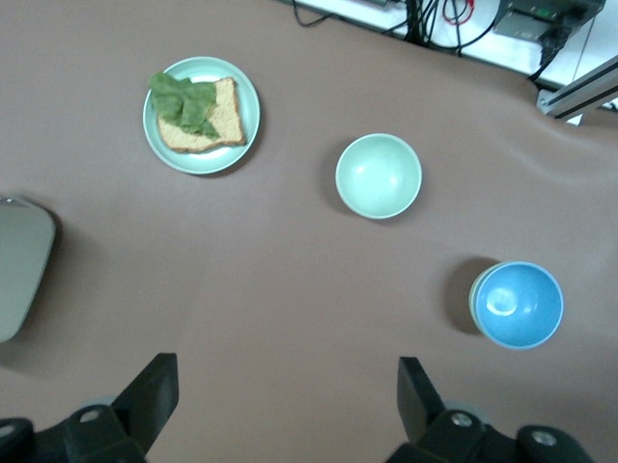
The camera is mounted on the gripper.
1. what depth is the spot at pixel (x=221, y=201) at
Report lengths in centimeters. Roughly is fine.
65 centimeters
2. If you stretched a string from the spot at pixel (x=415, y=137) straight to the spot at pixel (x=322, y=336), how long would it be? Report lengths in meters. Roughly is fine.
0.38 meters
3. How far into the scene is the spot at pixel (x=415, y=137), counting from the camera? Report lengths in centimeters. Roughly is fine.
64 centimeters
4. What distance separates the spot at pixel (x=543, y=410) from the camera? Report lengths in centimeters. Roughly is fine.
63 centimeters
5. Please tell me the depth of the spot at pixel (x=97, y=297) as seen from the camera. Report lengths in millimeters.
653 millimeters
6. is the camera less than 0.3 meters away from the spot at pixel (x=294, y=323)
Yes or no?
No
